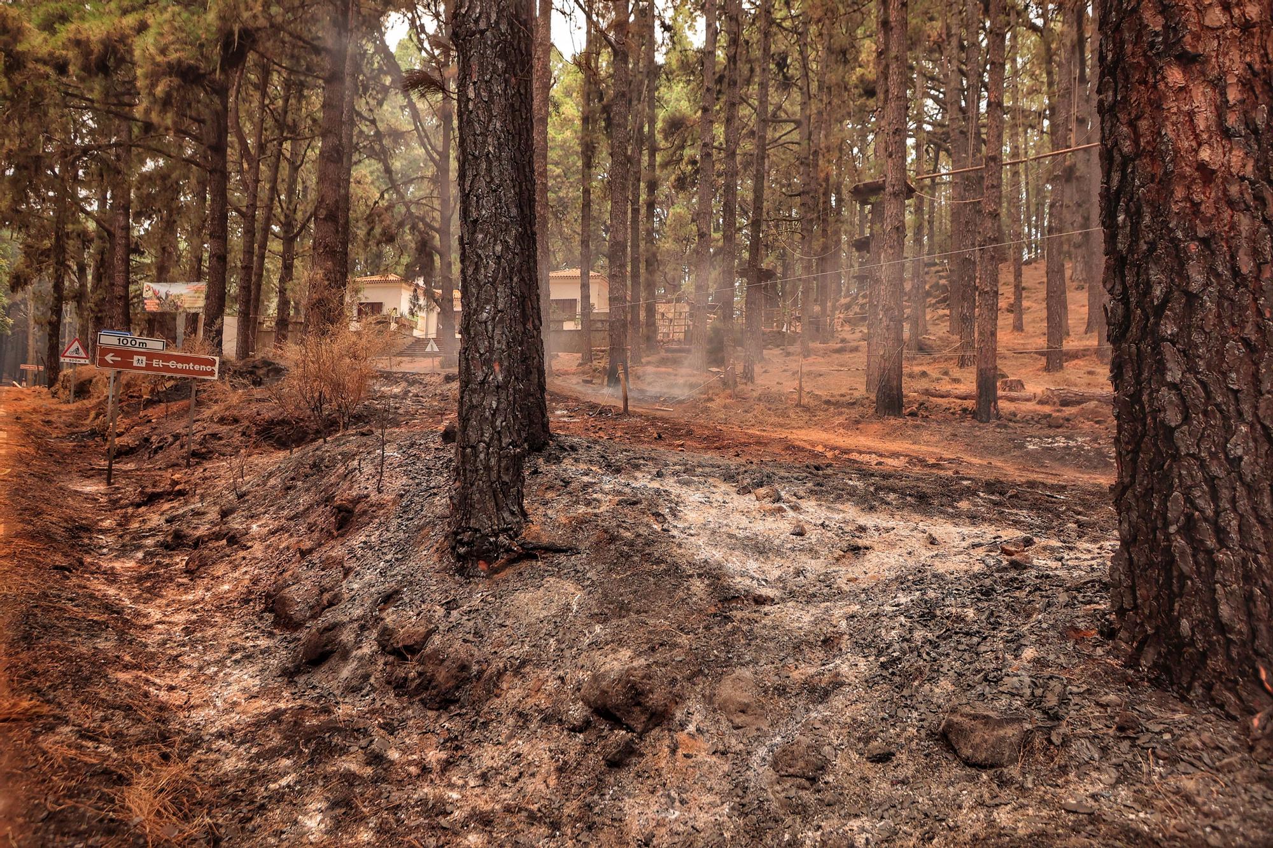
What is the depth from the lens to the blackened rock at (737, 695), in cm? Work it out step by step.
Opposite edges: (740, 669), (740, 728)
Physical size across the view ~ 29.3 cm
Apparent size = 728 - 669 = 59 px
Focal length ~ 680 px
Distance from the camera = focal length * physical size / apparent size = 680 * 29.3 / 59 = 337.7 cm
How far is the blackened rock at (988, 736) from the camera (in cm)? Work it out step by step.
Opposite edges: (941, 729), (1021, 746)
Physical size across the view ~ 31.6 cm
Apparent size = sqrt((1021 - 941)**2 + (746 - 729)**2) = 82 px
Distance from the camera = focal length * physical size / apparent size = 680 * 31.6 / 82 = 262.0 cm
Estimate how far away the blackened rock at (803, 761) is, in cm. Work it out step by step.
Opposite edges: (772, 758), (827, 759)
Physical size across the view ~ 23.8 cm
Apparent size = sqrt((827 - 772)**2 + (759 - 758)**2) = 55 px
Distance from the camera = focal length * physical size / apparent size = 680 * 23.8 / 55 = 294.3 cm
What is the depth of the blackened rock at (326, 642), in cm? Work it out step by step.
Opposite edges: (300, 660), (345, 623)
Physical size across the view ~ 37.9 cm
Apparent size = sqrt((345 - 300)**2 + (660 - 623)**2) = 58 px
Distance from the camera = focal length * physical size / apparent size = 680 * 37.9 / 58 = 444.3 cm
